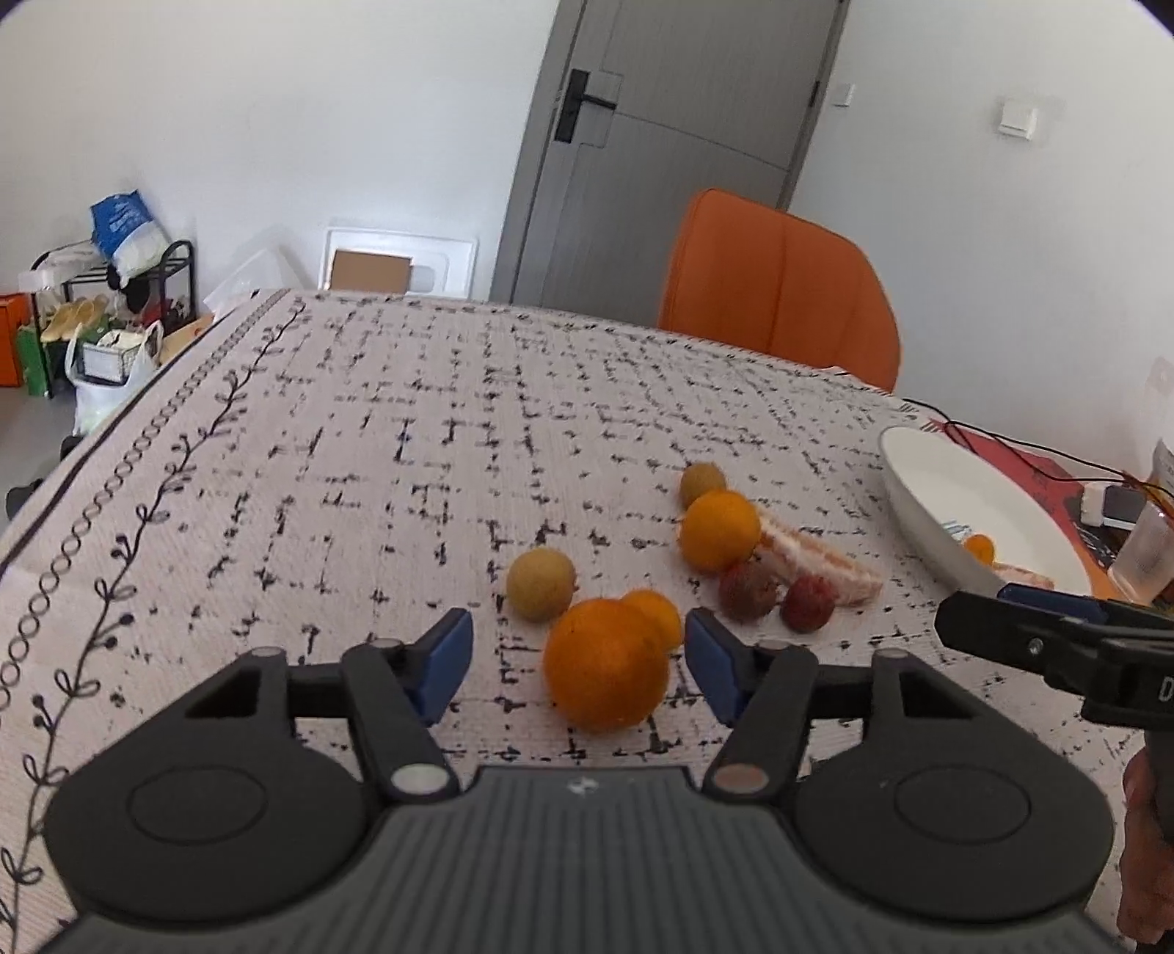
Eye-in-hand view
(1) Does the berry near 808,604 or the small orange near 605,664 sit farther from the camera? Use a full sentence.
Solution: When the berry near 808,604 and the small orange near 605,664 are compared by camera distance, the farther is the berry.
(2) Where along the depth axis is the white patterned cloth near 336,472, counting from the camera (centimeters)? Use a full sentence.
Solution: Seen from the camera, the white patterned cloth near 336,472 lies at a depth of 23.4 cm.
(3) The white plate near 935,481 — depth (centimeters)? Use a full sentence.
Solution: In this image, the depth of the white plate near 935,481 is roughly 37.4 cm.
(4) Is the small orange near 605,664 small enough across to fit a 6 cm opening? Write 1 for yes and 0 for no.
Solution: 1
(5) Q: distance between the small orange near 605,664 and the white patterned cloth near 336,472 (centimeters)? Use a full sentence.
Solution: The distance from the small orange near 605,664 to the white patterned cloth near 336,472 is 15.7 cm.
